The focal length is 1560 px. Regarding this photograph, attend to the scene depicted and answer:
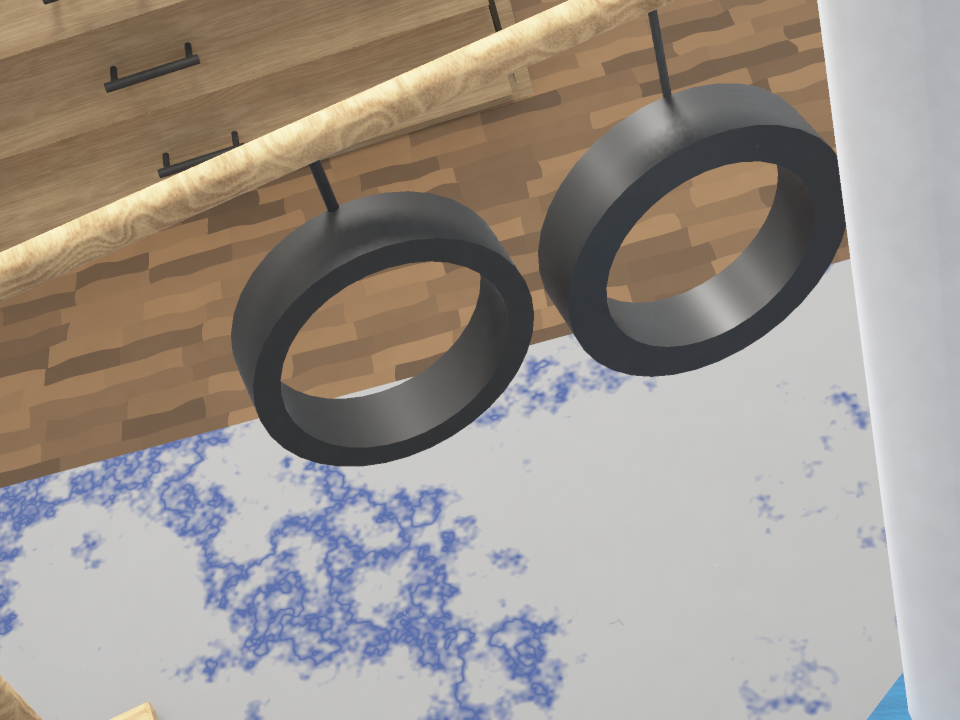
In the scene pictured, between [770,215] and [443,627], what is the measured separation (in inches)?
11.24

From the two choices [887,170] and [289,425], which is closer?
[887,170]

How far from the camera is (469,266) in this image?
47.4 cm

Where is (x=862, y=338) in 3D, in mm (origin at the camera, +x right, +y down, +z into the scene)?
(80, -4, 326)

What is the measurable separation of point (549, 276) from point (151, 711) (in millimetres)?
341

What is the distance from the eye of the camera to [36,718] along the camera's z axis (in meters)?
0.58

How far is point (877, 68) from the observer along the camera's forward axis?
249 mm

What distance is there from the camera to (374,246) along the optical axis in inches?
17.94

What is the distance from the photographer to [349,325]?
1737 millimetres

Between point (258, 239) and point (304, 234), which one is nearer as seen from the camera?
point (304, 234)

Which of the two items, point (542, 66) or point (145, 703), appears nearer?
point (145, 703)

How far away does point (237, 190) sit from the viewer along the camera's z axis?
0.44 m

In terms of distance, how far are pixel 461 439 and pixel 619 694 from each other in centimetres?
17.0

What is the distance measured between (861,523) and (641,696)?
0.13 m

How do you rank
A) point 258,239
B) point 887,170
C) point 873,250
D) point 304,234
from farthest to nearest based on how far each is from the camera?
point 258,239 → point 304,234 → point 873,250 → point 887,170

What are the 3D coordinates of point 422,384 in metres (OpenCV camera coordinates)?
(-0.019, 0.008, 0.530)

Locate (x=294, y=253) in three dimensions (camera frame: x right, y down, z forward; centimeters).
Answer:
(-5.5, -3.2, 46.4)

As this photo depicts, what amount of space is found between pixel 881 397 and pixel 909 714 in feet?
0.51

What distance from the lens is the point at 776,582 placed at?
711 millimetres

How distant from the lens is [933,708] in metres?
0.40

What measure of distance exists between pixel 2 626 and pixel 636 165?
18.57 inches

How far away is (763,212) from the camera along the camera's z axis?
170.5 cm

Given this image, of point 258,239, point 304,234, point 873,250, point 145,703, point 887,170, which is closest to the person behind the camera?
point 887,170
